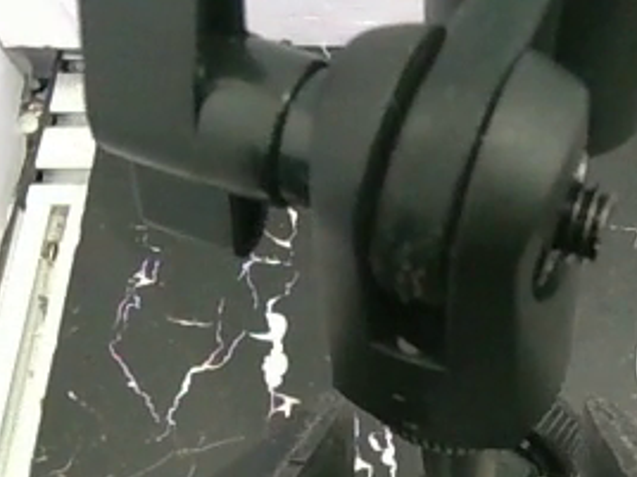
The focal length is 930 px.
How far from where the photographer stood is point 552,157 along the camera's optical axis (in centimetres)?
6.3

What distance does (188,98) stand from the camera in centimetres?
7.6

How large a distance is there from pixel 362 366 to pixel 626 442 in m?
0.051

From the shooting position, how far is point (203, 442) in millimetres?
334

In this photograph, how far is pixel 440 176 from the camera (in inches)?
2.50

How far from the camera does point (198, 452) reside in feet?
1.092

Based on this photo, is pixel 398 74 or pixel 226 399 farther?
pixel 226 399

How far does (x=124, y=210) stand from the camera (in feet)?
1.270

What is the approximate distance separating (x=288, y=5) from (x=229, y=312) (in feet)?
0.437

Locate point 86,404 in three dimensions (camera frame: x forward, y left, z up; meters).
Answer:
(0.348, 0.082, -0.060)

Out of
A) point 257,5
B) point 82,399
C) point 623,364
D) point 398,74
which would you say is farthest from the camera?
point 257,5

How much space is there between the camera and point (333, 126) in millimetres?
67

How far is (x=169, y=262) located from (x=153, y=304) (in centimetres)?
1.9

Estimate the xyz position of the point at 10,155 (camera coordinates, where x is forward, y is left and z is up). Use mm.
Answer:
(448, 135, 36)

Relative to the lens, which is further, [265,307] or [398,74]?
[265,307]

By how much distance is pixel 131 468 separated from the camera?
334 millimetres

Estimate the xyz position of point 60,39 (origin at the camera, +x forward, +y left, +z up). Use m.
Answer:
(0.434, 0.110, 0.086)

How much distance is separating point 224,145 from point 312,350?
0.894 ft

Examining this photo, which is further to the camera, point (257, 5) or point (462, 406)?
point (257, 5)

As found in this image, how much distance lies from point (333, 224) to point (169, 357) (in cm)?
29.2

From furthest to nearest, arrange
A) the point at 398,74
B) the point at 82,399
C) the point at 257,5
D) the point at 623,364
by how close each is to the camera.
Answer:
1. the point at 257,5
2. the point at 82,399
3. the point at 623,364
4. the point at 398,74

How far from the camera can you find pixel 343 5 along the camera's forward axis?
0.398 m
